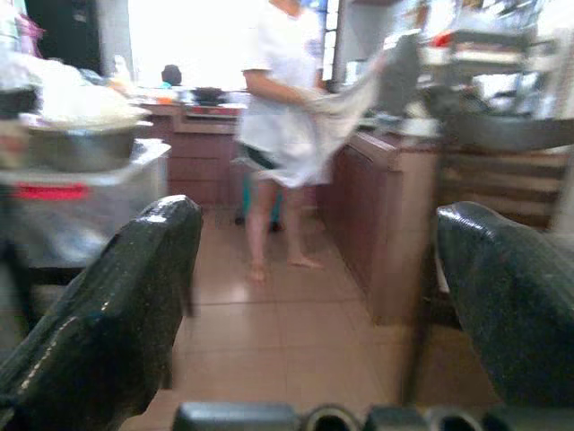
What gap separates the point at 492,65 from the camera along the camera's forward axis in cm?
110.0

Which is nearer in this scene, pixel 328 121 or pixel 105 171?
pixel 105 171

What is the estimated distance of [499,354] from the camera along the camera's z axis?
0.237 ft

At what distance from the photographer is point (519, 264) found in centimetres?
6.7

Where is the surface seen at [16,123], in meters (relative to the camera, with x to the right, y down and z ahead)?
(-0.670, -0.216, 0.894)

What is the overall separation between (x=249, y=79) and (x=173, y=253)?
124.1cm

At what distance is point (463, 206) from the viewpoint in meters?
0.106

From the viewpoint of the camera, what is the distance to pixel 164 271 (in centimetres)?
7.3

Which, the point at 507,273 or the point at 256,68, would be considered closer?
the point at 507,273

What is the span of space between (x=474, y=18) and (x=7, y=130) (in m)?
1.269

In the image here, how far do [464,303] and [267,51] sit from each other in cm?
125.0

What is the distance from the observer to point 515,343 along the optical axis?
68mm

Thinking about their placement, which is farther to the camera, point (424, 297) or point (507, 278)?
point (424, 297)

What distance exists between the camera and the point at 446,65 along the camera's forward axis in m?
1.057

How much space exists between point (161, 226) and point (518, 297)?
70 mm

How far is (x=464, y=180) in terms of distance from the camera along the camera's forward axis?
1074mm

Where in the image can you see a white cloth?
(345, 102)

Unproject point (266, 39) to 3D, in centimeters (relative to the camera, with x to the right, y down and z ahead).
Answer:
(-7.0, -56.5, 119.2)
